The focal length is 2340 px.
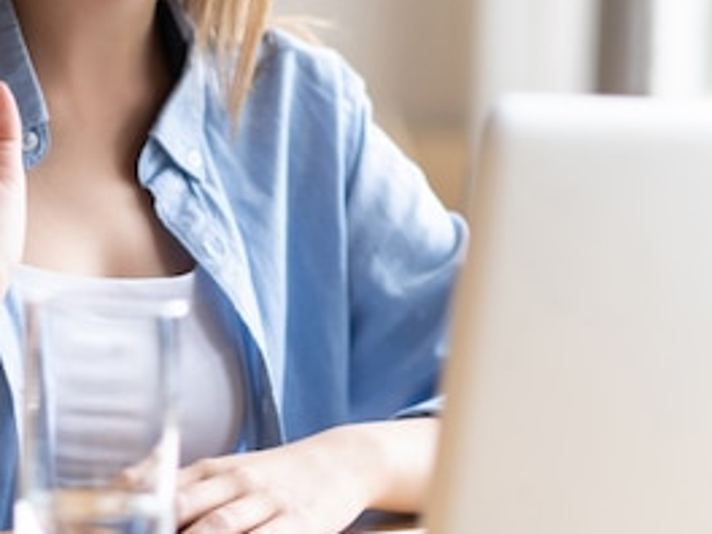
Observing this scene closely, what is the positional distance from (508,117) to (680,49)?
297 cm

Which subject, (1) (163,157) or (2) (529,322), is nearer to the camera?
(2) (529,322)

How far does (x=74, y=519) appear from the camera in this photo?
0.95 metres

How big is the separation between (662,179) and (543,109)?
0.07 metres

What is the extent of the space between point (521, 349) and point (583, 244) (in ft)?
0.15

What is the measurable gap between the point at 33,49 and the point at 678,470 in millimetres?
774

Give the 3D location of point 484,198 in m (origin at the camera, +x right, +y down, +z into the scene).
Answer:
(0.05, -0.02, 0.83)

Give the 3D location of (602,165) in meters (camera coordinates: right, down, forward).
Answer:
(0.09, -0.04, 0.85)

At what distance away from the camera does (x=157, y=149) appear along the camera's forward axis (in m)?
1.55

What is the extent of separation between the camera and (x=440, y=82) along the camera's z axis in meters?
4.88

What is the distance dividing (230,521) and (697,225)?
16.0 inches

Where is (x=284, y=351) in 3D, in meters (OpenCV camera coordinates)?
(-0.05, 0.06, 1.60)

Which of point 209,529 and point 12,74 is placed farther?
point 12,74

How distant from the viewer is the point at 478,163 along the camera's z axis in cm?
83

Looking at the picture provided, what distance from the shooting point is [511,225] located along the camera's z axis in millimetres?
837

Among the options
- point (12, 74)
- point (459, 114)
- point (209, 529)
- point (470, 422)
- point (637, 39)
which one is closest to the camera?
point (470, 422)

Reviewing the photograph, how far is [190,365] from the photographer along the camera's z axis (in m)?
1.52

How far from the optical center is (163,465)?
95cm

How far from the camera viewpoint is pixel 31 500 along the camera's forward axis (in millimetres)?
946

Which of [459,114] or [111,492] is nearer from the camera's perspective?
[111,492]

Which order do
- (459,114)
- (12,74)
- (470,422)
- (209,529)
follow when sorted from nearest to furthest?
(470,422), (209,529), (12,74), (459,114)

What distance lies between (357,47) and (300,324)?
3272 mm

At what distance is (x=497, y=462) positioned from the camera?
0.86 metres
